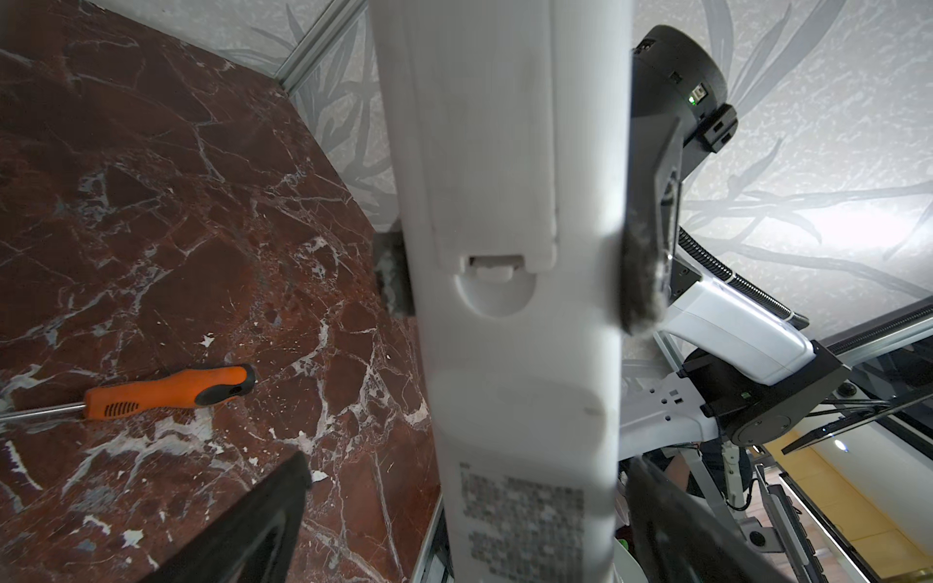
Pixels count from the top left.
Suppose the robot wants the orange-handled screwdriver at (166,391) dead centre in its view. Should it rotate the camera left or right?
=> left
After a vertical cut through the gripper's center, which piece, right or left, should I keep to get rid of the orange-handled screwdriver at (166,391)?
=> right
